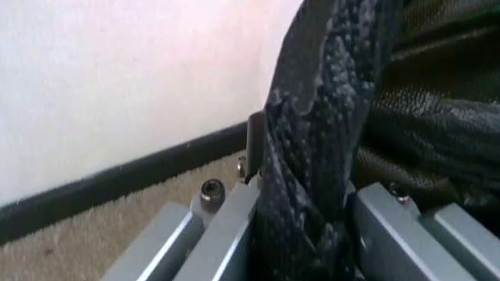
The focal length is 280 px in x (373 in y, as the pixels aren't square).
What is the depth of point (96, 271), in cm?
37.3
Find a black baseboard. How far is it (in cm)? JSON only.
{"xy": [9, 222], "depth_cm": 35.4}
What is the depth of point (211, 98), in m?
0.45
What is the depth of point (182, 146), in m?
0.47
